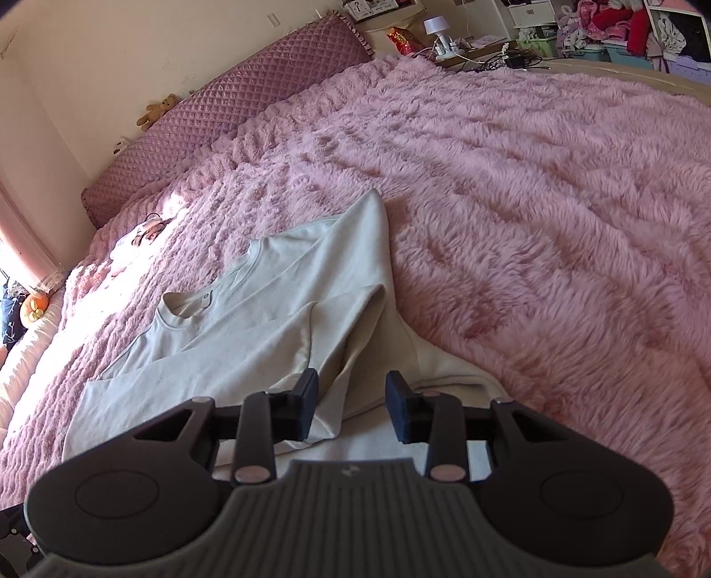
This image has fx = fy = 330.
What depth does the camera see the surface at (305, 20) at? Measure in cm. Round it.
153 cm
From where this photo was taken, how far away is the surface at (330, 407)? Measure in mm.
177 mm
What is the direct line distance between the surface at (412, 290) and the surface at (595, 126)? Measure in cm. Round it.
29 cm
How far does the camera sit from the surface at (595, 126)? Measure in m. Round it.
0.25 m
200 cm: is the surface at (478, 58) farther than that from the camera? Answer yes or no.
No
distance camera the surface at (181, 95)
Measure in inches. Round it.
66 in
